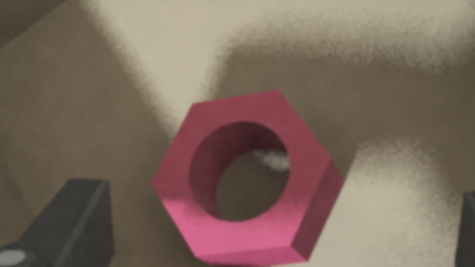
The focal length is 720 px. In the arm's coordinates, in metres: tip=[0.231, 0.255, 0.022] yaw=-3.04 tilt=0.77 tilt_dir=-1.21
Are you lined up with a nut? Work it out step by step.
Nut: at (210, 157)
Spot straight below the gripper: (316, 253)
Offset right in the picture: about -0.026 m
Offset up in the picture: about 0.023 m
Picture right, in the arm's axes = (cos(yaw), sin(yaw)) = (cos(-3.04), sin(-3.04)) = (-0.995, -0.101)
Picture up, in the arm's axes = (-sin(yaw), cos(yaw)) = (0.101, -0.995)
Move = offset right * picture right + offset up * picture up = -0.026 * (-0.995, -0.101) + 0.023 * (0.101, -0.995) = (0.028, -0.020) m
Goal = tip + move = (0.231, 0.255) + (0.028, -0.020) = (0.259, 0.235) m
Length of the move = sqrt(0.028^2 + (-0.020)^2) = 0.034 m
Lined up (within 0.02 m)? 0.034 >= 0.02, so no
